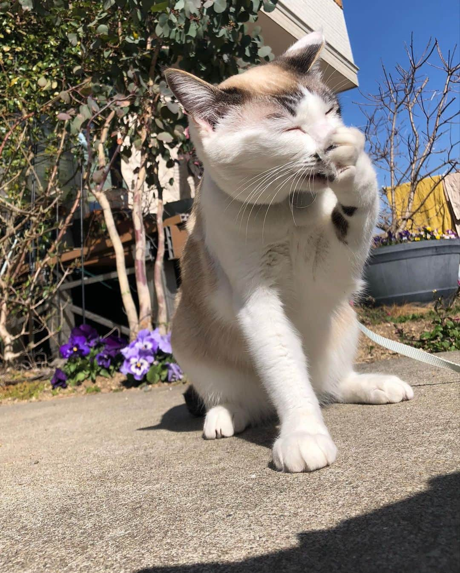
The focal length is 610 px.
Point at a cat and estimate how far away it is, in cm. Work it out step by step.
Location: (275, 255)
Endpoints: (271, 62), (282, 468)
Size in pixels = sqrt((282 - 271)^2 + (468 - 62)^2) = 406 px
Actual size ≈ 34.0 cm
Distance = focal length * actual size / size in pixels = 610 * 34.0 / 406 = 51.1 cm
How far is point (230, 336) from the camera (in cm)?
57.2
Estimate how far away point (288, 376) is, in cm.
47.4
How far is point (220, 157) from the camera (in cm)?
49.9
